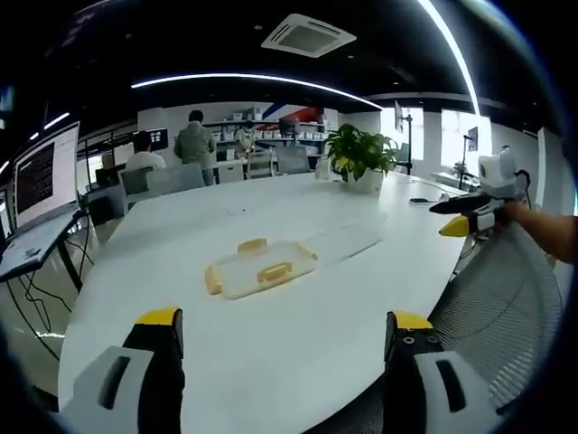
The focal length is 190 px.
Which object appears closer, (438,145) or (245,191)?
(245,191)

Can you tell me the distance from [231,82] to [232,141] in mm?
1880

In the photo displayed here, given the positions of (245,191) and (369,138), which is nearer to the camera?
(369,138)

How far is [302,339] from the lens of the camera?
0.204 meters

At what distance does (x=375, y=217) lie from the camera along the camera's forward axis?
22.75 inches

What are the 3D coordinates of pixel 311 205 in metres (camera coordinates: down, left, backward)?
(-0.066, -0.091, -0.696)

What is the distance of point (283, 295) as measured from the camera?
0.280 m

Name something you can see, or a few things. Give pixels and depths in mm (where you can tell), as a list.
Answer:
- clear plastic food container [259,269]
- stand [36,242]
- potted plant [359,161]: 779 mm
- white table [271,353]: 186 mm

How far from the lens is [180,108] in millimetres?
4362

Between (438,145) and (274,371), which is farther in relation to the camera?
(438,145)

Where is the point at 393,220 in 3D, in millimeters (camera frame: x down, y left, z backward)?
(-11, -347, -551)

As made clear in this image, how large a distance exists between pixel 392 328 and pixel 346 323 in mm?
160

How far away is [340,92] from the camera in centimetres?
452.2

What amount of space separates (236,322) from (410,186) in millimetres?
1334

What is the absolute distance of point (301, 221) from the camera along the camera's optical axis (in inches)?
21.77

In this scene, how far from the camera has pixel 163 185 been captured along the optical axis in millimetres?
1203

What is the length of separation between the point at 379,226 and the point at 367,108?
691.0 cm

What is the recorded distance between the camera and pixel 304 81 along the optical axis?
4124 mm
